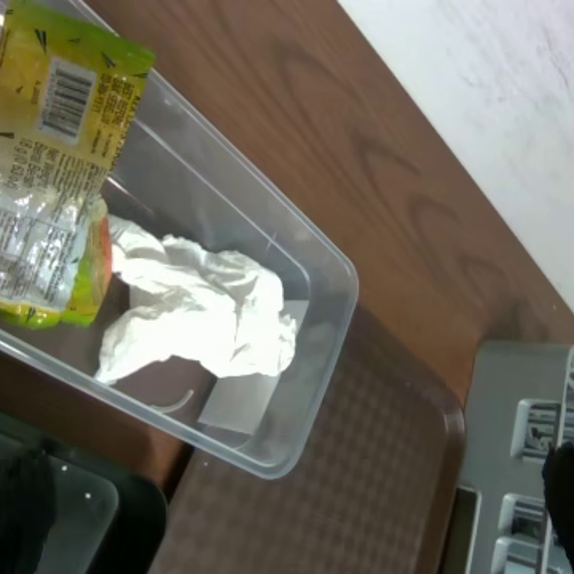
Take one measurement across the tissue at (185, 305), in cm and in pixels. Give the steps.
Real size ≈ 8.9 cm
Opposite edges: (131, 301), (285, 315)
Size in the image = √((285 − 131)² + (315 − 301)²) = 155 px
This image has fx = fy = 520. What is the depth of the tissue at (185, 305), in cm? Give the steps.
Depth = focal length × real size ÷ size in the image = 520 × 8.9 ÷ 155 = 29.9 cm
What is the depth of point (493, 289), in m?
0.63
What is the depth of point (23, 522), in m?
0.09
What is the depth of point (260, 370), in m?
0.30
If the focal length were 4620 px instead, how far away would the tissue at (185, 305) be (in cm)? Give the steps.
Depth = focal length × real size ÷ size in the image = 4620 × 8.9 ÷ 155 = 265.3 cm
